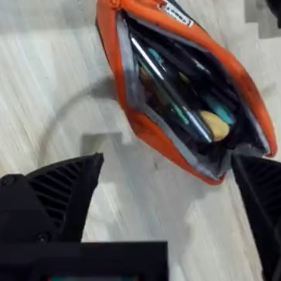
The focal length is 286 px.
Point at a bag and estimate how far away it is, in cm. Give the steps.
Position in the image: (144, 128)
Endpoints: (123, 109), (233, 54)
Size in the image = √((233 - 123)² + (109 - 54)²) = 123 px
Real size ≈ 10.9 cm
Distance = focal length · real size / size in the image = 286 · 10.9 / 123 = 25.3 cm
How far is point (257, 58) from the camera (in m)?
0.330
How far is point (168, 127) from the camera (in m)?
0.268
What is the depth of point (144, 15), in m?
0.223
